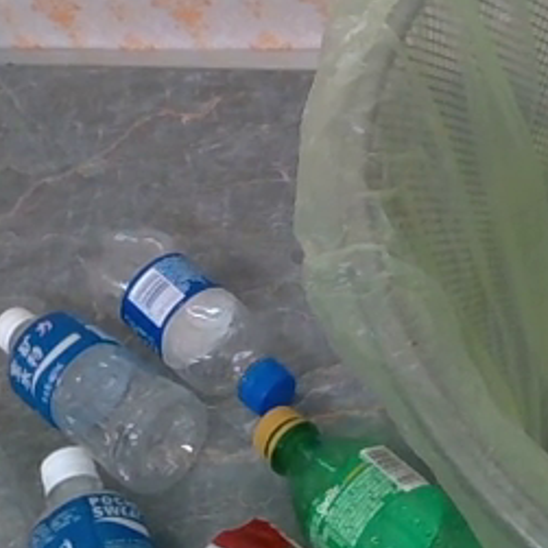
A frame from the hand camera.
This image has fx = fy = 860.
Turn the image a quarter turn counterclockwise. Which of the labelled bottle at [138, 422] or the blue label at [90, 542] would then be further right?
The blue label.
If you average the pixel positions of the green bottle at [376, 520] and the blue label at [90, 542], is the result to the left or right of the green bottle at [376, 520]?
Left.
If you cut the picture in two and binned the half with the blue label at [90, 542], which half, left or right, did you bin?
Left.
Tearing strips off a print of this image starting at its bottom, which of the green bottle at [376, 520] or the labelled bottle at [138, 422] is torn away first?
The green bottle.
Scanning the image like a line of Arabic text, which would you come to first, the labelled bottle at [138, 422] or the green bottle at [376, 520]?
The green bottle.
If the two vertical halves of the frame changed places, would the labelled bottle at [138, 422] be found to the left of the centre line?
No.
